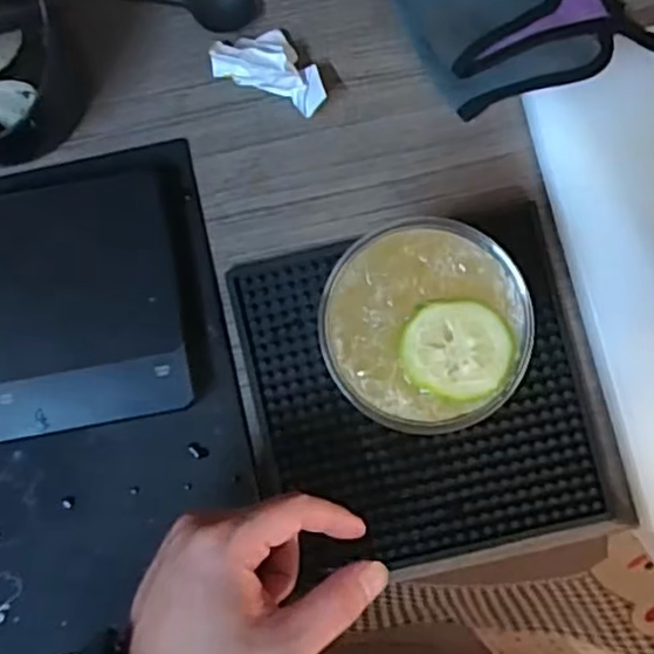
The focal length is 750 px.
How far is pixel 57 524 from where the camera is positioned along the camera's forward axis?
0.457 metres

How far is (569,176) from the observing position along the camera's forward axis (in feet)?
1.513

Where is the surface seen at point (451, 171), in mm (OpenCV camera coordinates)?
(79, -99, 474)

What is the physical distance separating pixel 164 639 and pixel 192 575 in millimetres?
29

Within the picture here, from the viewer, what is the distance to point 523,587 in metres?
0.610

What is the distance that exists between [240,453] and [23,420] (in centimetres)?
13.0

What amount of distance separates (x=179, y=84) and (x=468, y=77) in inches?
7.13

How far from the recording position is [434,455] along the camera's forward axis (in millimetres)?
466

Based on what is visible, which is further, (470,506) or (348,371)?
(470,506)

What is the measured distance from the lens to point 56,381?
43.6 cm

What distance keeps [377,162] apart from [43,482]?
28.8cm

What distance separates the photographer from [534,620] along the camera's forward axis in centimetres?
55.2

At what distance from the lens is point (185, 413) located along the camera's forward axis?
453 millimetres

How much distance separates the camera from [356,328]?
1.141ft

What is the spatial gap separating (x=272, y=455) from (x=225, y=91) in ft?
0.756

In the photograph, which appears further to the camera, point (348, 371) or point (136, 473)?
point (136, 473)

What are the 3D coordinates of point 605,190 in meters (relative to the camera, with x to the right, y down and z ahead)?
(0.169, -0.084, 0.461)

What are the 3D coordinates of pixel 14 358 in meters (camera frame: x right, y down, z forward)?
(-0.184, 0.019, 0.430)

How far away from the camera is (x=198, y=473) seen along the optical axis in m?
0.463

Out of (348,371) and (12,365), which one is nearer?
(348,371)

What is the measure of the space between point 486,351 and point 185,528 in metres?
0.164
